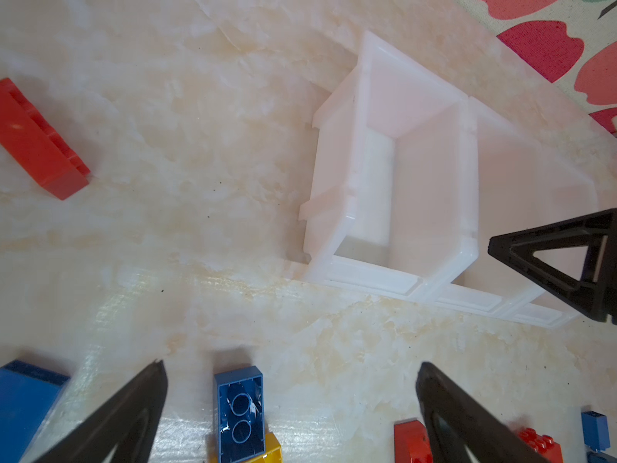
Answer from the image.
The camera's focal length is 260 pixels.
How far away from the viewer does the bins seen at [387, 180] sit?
About 29.5 centimeters
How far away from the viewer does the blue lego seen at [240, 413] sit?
About 17.8 centimeters
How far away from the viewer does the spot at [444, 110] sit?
About 25.7 centimeters
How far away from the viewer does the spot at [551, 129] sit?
About 50.3 centimeters
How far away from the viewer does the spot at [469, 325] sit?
About 32.9 centimeters
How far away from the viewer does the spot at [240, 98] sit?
About 22.9 centimeters
